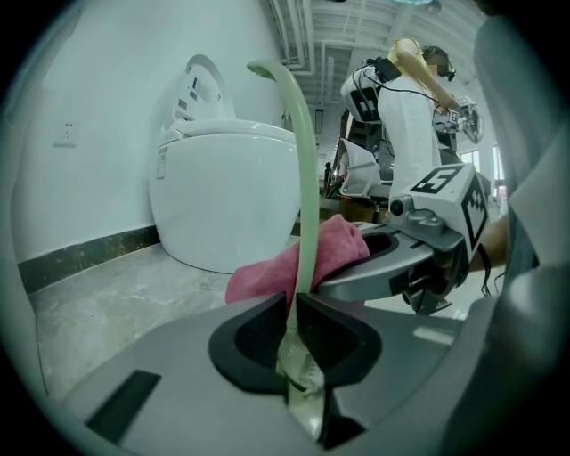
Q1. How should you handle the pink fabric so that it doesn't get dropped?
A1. Pinch a thick, bunched-up part of it firmly so it doesn't slip out.

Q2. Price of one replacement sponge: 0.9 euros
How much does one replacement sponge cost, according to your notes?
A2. One replacement sponge costs 0.9 euros.

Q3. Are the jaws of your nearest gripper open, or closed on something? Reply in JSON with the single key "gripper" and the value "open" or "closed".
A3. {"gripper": "closed"}

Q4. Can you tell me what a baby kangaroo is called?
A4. A joey

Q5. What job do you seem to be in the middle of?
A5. It looks like I'm cleaning around a toilet.

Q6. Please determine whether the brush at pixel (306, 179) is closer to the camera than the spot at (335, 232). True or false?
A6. true

